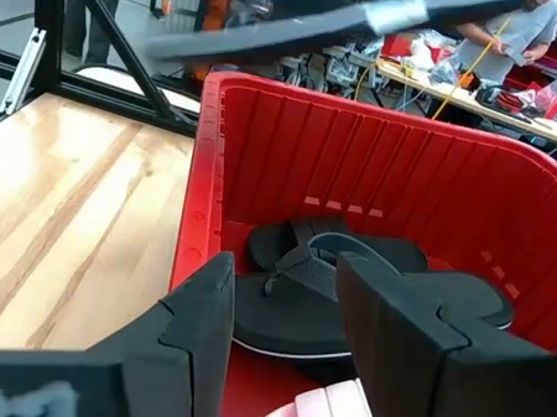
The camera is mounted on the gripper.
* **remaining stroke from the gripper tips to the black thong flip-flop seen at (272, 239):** 38.9 cm
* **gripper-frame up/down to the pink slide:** Down 18.4 cm
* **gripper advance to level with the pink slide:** 13.0 cm
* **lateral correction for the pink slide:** Right
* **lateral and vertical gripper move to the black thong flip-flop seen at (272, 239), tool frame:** Right 2.5 cm, down 18.4 cm
